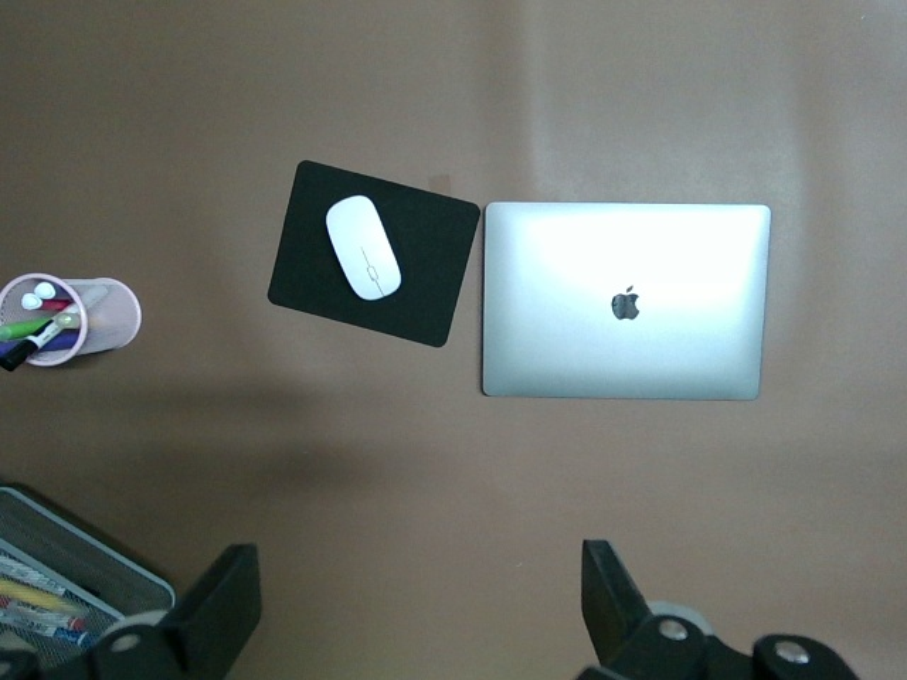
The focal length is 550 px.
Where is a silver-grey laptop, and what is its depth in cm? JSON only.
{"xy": [618, 301], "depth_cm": 59.2}
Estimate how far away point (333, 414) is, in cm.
62.7
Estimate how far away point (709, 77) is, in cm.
57.0
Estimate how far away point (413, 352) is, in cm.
61.6
